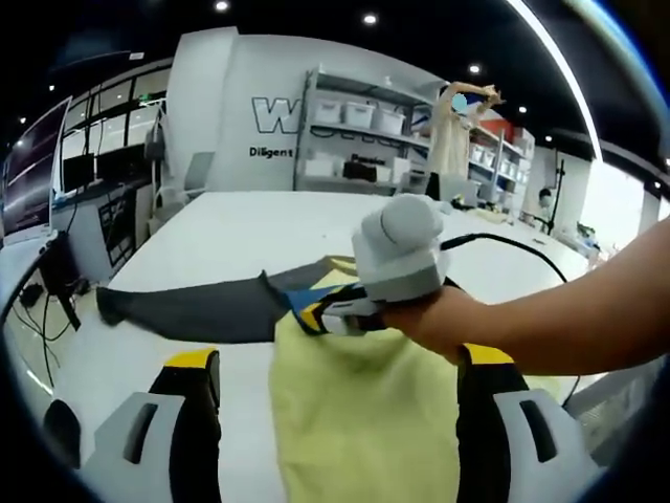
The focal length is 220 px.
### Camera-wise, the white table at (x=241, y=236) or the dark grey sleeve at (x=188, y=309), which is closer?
the dark grey sleeve

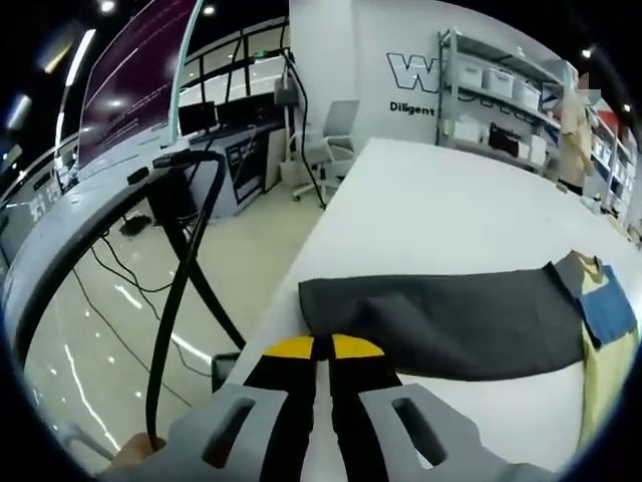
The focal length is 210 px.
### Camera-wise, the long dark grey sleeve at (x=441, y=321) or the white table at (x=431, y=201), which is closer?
the long dark grey sleeve

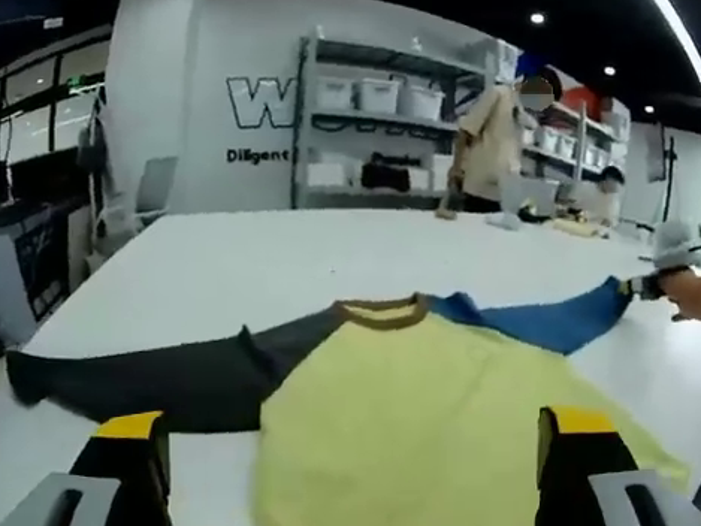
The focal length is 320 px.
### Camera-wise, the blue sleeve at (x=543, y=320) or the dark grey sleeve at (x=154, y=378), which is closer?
the dark grey sleeve

